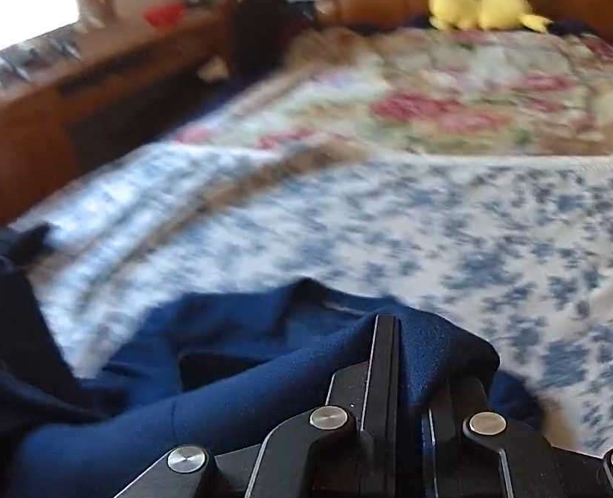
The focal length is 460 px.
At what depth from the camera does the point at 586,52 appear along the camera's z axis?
1.198m

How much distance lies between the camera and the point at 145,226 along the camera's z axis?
2.561 ft

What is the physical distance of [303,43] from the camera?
1.673m

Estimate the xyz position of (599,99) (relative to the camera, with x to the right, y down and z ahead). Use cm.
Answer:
(69.4, -36.0, 89.5)

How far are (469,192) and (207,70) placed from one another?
60.32 inches

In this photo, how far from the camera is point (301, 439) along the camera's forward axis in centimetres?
7.7

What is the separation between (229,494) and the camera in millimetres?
71

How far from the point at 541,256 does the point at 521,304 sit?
9.1cm

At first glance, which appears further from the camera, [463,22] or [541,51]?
[463,22]

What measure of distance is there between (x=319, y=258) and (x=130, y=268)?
30.0 centimetres

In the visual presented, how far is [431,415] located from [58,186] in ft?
5.155

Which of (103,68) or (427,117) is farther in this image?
(103,68)

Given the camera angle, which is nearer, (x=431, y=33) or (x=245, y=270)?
(x=245, y=270)

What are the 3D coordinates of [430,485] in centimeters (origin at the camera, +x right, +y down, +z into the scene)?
(1.9, 4.1, 6.8)

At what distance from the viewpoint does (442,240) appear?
1.948 feet

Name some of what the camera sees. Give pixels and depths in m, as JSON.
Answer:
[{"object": "blue garment", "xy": [237, 387], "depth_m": 0.201}]

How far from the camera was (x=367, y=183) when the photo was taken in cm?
77.2

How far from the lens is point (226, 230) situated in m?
0.732
